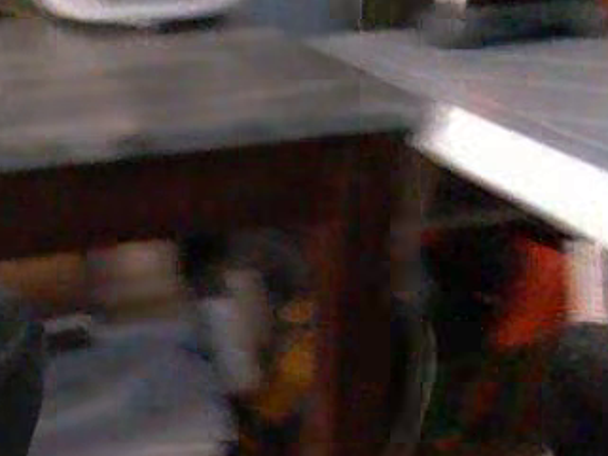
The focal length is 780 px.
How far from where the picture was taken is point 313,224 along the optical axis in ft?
2.061

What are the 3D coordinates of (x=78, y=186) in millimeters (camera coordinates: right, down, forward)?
(-155, -28, 524)

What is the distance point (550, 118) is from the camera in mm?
546

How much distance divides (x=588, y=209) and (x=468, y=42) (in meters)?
0.371

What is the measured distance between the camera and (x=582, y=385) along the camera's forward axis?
3.69 inches

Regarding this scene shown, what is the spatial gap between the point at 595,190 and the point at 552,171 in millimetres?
40

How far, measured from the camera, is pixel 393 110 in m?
0.571

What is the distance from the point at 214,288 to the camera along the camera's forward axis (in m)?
1.139

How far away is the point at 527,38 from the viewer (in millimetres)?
826

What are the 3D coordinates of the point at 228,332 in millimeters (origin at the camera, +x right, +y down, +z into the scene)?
(-106, 145, 1062)

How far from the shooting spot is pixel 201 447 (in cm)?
90.1

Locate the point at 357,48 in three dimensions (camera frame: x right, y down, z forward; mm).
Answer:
(52, -181, 805)

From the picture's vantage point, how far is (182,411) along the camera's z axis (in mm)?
940

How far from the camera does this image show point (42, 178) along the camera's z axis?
0.514 meters

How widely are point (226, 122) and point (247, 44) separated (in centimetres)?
27.1

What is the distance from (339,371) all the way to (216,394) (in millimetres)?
333
